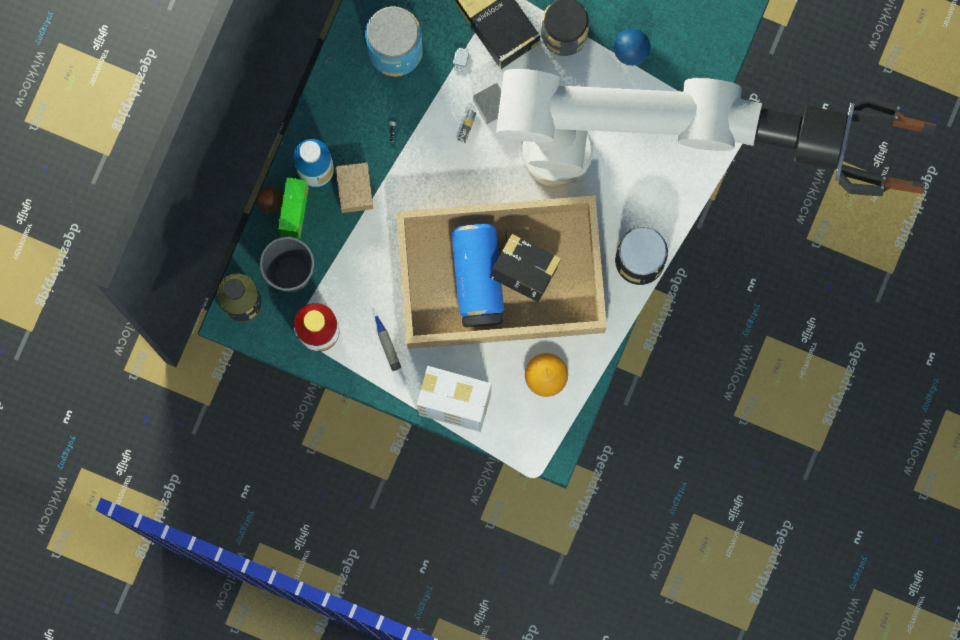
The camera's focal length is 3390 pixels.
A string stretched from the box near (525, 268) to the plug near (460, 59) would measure 35 cm.
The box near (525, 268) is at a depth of 507 cm.
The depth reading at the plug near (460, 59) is 518 cm.
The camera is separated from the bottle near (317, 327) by 501 cm.
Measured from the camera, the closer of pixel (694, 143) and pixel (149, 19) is pixel (694, 143).
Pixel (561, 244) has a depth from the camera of 516 cm.
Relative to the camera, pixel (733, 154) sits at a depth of 517 cm.
